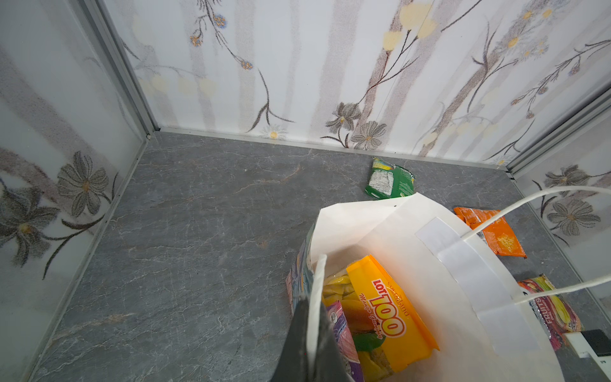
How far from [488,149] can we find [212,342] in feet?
3.067

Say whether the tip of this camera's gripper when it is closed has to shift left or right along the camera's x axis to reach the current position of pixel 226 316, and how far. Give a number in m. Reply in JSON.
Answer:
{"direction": "left", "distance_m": 0.142}

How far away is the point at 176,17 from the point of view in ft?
1.285

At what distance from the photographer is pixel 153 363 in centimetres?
30.6

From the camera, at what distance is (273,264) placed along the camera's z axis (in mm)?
415

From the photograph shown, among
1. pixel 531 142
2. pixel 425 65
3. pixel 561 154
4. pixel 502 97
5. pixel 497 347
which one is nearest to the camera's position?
pixel 497 347

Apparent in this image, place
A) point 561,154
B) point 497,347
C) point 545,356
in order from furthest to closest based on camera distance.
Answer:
point 561,154
point 497,347
point 545,356

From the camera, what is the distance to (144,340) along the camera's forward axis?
31.7cm

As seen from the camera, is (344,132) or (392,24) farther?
(344,132)

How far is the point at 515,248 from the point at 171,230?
31.15 inches

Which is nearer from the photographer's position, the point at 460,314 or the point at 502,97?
the point at 460,314

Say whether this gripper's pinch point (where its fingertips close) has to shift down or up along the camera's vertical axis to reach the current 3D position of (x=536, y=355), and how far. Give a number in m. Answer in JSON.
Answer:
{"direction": "down", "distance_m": 0.075}

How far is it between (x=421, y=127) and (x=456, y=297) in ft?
1.725

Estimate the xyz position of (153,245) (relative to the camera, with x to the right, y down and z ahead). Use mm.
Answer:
(-289, 96, 387)

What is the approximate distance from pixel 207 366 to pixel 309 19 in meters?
0.585

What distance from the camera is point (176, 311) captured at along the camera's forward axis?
343mm

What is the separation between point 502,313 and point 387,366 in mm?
156

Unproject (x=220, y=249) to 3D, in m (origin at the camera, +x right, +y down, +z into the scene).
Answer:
(-0.177, 0.108, 0.408)

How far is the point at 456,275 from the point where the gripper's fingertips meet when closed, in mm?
211

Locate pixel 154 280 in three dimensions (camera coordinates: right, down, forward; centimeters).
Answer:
(-26.7, 14.5, 35.9)

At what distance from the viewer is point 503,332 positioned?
0.195 m

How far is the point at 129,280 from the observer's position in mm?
352

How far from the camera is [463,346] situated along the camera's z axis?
229 mm

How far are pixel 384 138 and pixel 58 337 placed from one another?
765 millimetres

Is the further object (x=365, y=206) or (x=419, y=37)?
(x=419, y=37)

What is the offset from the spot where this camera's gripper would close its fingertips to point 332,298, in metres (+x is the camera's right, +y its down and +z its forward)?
(0.032, 0.104, 0.229)

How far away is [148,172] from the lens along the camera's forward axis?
0.462 meters
